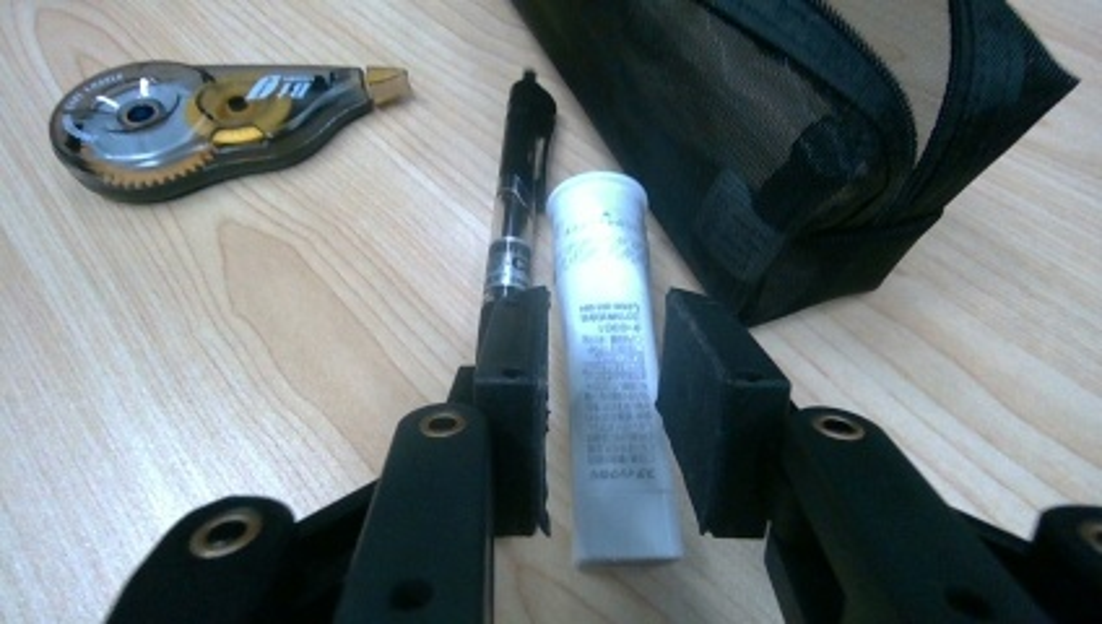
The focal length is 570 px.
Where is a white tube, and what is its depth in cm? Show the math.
Pixel: (606, 378)
Endpoints: (568, 370), (656, 364)
Apparent size = √((656 − 568)² + (370 − 364)²) = 88 px
True size ≈ 1.6 cm
Distance = focal length × true size / apparent size = 570 × 1.6 / 88 = 10.4 cm
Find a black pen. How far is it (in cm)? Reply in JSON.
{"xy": [518, 196], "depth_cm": 15.7}
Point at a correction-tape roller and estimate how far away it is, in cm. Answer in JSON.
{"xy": [196, 115], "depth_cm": 16.8}
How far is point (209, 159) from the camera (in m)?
0.165
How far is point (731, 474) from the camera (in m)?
0.077
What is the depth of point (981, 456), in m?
0.130
